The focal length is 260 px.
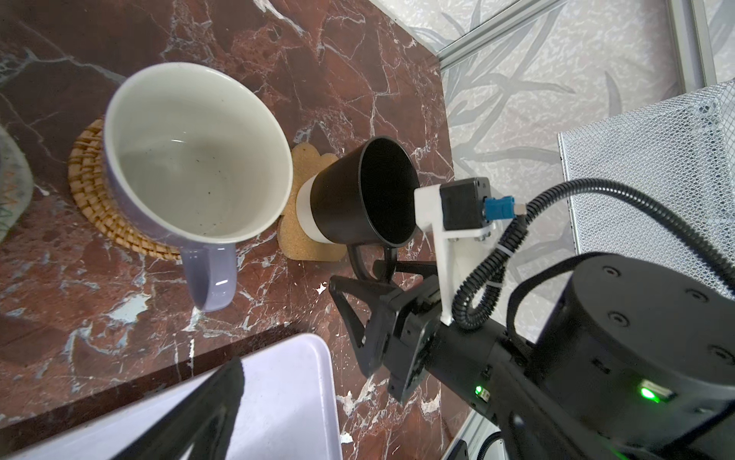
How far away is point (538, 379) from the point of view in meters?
0.13

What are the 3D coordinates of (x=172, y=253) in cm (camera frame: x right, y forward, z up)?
(-14.2, 18.9, -1.7)

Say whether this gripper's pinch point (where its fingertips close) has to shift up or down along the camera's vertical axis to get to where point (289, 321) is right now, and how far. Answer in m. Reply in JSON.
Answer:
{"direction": "down", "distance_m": 0.034}

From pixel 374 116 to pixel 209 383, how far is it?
1.242ft

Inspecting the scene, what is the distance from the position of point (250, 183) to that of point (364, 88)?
26.5cm

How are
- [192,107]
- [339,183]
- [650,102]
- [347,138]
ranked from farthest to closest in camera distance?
[650,102]
[347,138]
[339,183]
[192,107]

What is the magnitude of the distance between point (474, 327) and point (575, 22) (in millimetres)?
618

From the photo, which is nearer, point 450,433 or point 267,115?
point 267,115

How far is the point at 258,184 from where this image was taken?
18.1cm

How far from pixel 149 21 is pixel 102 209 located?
0.14 meters

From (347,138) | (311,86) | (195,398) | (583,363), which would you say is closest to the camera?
(195,398)

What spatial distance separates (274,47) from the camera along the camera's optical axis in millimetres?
276

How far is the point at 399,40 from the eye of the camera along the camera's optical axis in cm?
46.9

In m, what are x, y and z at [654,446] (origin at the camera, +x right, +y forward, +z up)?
(0.118, 0.105, -0.083)

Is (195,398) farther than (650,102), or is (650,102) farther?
(650,102)

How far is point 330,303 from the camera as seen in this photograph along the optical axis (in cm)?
29.5

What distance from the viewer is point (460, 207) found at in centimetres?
16.4

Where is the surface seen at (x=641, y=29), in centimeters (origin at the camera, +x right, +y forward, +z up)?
(46.0, 43.2, 31.2)

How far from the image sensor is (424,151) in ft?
1.62

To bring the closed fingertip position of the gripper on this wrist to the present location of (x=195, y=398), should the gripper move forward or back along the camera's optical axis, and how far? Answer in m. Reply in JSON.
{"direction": "back", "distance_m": 0.021}

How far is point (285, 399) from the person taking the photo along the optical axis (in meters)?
0.24

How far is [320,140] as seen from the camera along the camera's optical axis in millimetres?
308

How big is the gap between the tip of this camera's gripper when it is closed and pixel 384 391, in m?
0.29

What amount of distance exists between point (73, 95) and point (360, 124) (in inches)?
10.83

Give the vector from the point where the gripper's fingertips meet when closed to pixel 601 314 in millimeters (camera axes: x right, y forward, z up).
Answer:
(93, 7, 19)

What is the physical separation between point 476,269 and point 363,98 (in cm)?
30.7

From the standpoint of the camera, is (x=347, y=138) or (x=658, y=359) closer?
(x=658, y=359)
